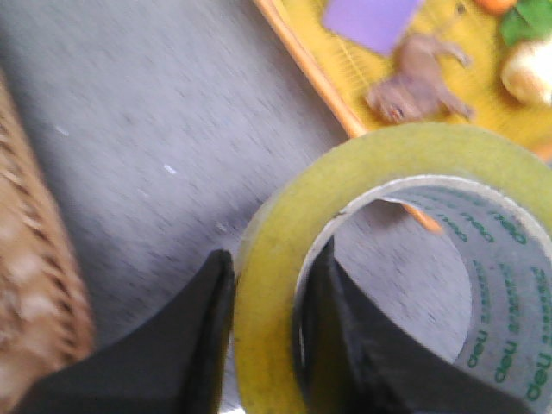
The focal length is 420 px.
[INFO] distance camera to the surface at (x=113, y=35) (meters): 0.315
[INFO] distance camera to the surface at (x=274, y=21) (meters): 0.275
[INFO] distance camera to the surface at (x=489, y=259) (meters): 0.147
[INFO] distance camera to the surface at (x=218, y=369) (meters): 0.095
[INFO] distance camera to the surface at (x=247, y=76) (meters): 0.328
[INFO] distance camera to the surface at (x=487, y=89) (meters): 0.364
